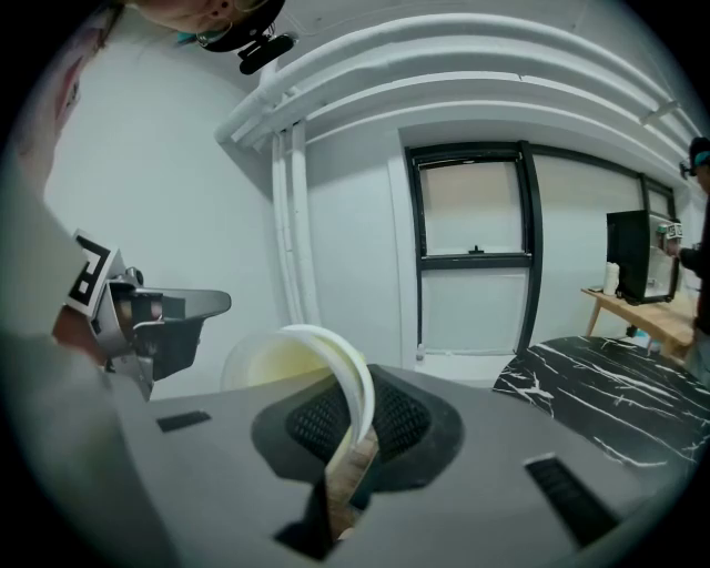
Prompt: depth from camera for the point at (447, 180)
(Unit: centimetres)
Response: 107 centimetres.

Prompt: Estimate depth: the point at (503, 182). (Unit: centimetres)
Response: 92 centimetres.

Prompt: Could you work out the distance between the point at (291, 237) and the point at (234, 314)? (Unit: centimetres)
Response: 67 centimetres.

